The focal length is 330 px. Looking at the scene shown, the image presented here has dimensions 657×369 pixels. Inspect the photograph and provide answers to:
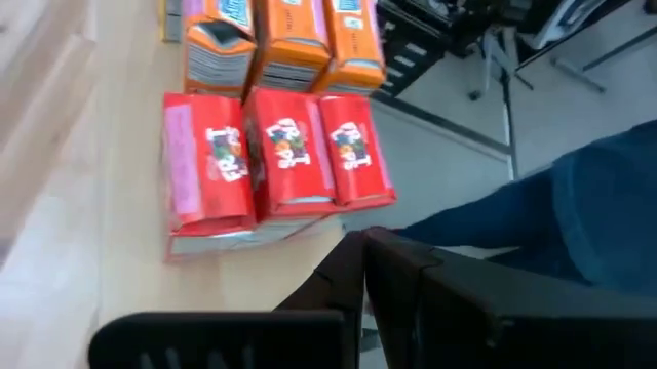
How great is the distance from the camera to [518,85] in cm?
239.5

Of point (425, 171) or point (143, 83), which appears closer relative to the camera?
point (143, 83)

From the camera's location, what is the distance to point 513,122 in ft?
7.291

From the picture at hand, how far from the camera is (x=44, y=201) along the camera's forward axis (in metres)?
0.350

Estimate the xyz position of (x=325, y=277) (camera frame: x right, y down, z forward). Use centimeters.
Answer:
(-0.1, 1.9, 7.0)

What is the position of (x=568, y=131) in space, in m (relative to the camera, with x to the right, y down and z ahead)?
(1.734, -0.408, 2.406)

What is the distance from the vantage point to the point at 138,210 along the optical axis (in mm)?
251

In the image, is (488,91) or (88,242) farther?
(488,91)

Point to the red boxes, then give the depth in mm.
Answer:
[272,158], 171 mm

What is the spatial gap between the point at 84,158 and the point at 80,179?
0.087 ft

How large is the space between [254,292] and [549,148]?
2.576 meters

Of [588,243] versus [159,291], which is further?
[588,243]

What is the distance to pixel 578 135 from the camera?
2397 millimetres

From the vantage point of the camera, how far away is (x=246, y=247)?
0.277 m

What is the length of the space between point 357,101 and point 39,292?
1.190ft

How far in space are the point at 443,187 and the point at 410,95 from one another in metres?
0.572

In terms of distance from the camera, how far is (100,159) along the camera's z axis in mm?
252

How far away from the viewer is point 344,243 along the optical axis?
0.092 meters
